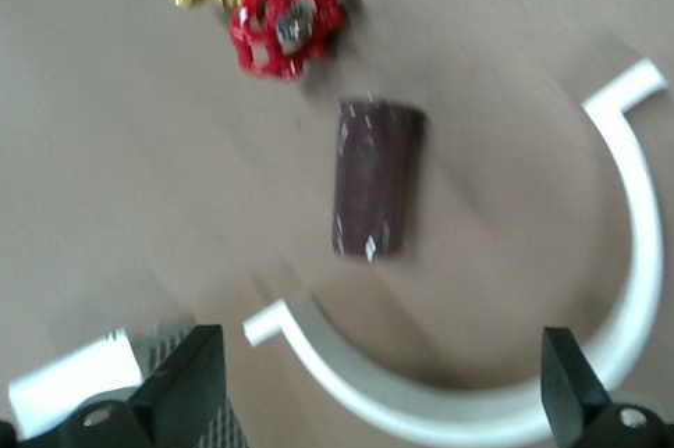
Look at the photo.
### wrist view, how much up or down to line the jaws with the dark brown electrolytic capacitor at (379, 132)? Measure in m.
up by 0.065 m

### Relative to the claw's center line in the wrist camera, how far up or down is the white curved bracket at (503, 418)? Measure in m.
down by 0.044 m

### Ignoring left-right and up-down, how far ahead of the fingers along the gripper's axis is the white curved bracket at (503, 418)? Measure in m.
0.039 m

